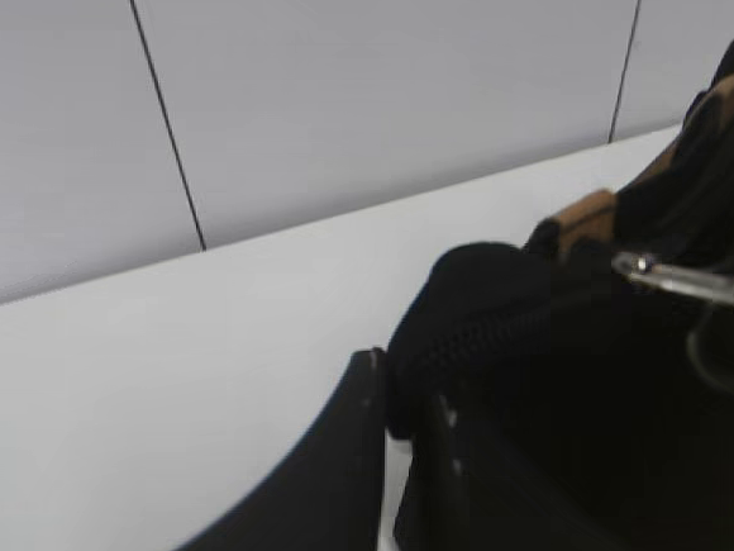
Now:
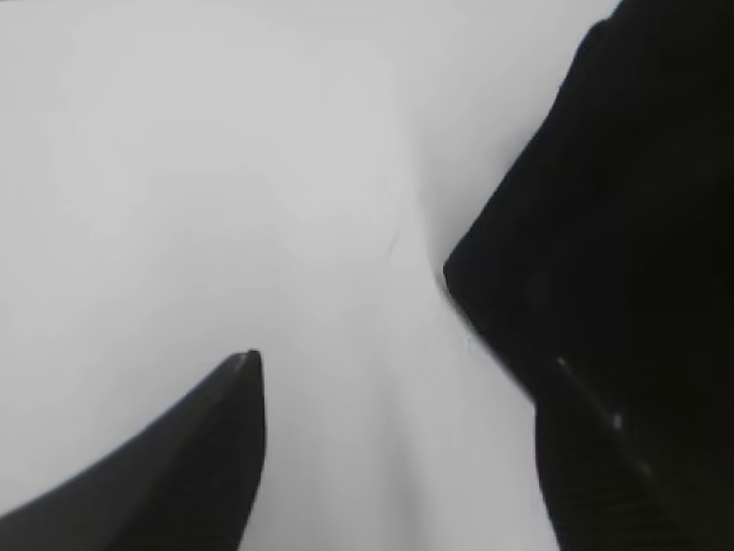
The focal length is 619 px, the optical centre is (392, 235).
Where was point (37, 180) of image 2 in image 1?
out of view
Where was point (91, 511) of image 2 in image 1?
on the gripper
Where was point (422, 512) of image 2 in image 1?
out of view
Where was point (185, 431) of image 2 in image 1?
on the gripper
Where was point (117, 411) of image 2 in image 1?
out of view
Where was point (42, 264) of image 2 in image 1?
out of view
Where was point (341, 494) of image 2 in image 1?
out of view
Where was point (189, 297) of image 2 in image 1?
out of view
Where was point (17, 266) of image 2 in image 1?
out of view
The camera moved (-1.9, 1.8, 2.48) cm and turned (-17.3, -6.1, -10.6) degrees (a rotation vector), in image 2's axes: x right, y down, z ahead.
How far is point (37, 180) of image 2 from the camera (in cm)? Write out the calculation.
Match in image 1: out of view, so can't triangulate
Depth by eye ≈ 27.8 cm
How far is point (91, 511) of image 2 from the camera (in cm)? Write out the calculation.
Match in image 1: it moves with the camera, so can't triangulate
Depth by eye ≈ 6.8 cm
